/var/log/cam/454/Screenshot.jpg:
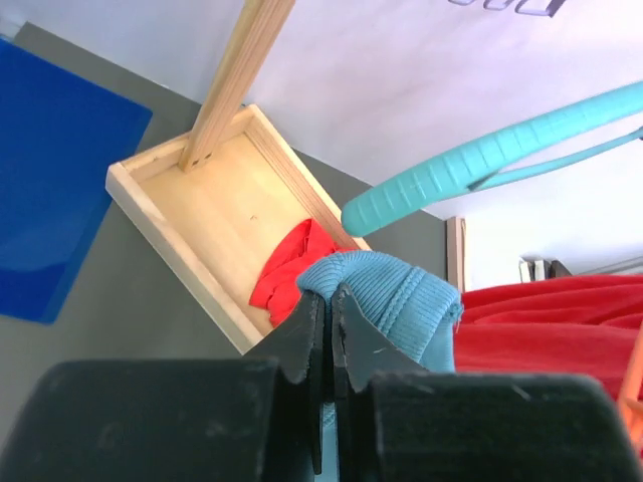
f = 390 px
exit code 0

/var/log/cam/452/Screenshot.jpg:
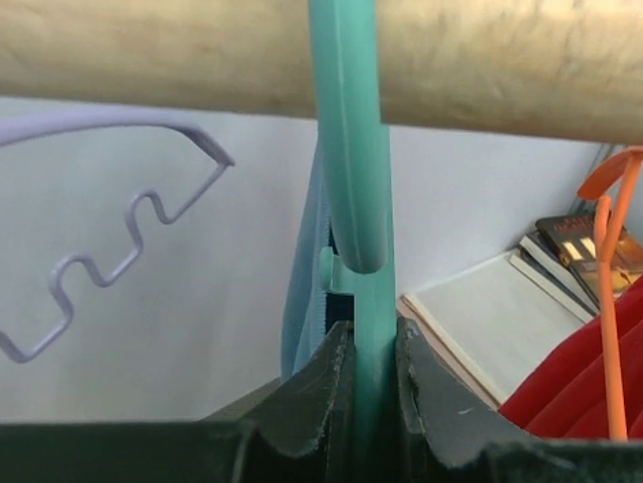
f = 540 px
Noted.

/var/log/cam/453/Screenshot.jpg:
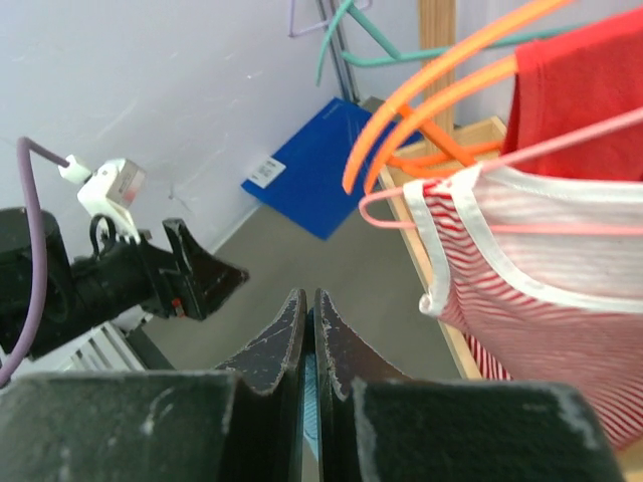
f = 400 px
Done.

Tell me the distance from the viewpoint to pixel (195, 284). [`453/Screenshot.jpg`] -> 0.371 metres
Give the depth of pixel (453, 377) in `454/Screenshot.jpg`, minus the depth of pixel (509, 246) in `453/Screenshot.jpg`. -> -0.222 metres
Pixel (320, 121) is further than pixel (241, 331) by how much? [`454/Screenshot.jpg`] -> 0.143 metres
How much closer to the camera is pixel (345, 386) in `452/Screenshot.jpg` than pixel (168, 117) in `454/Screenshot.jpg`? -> 0.467 metres
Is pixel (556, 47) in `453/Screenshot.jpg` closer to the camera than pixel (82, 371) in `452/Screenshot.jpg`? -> Yep
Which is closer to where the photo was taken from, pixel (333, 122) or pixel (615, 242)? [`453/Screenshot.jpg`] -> Pixel (615, 242)
